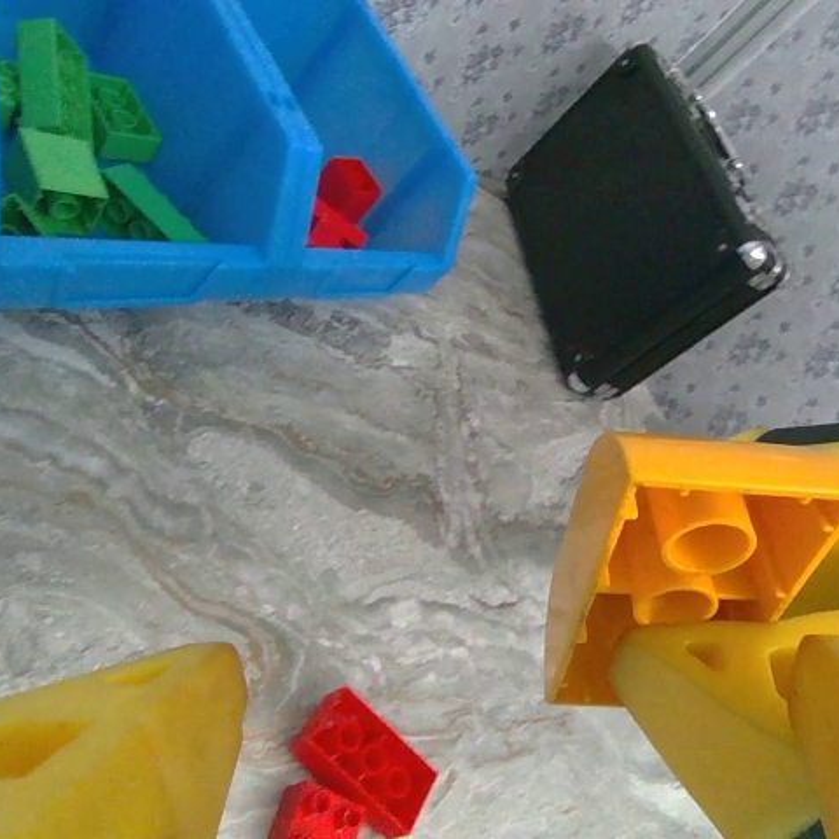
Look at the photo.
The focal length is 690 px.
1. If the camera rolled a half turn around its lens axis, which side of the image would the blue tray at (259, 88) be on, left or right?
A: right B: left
A
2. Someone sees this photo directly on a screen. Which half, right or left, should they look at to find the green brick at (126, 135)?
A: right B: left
B
